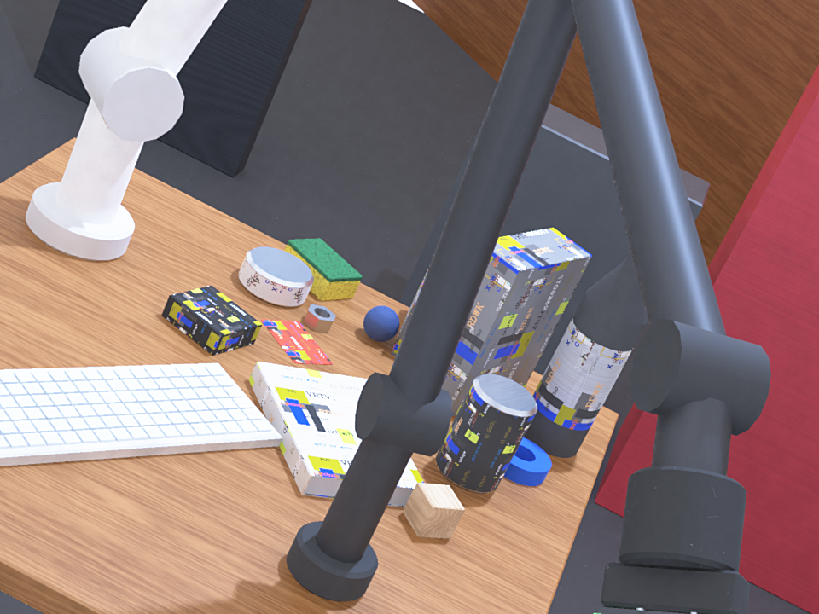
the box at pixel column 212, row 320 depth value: 6.5 feet
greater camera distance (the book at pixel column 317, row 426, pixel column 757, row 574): pixel column 757, row 574
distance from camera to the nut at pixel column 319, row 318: 6.9 feet
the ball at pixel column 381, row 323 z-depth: 7.0 feet
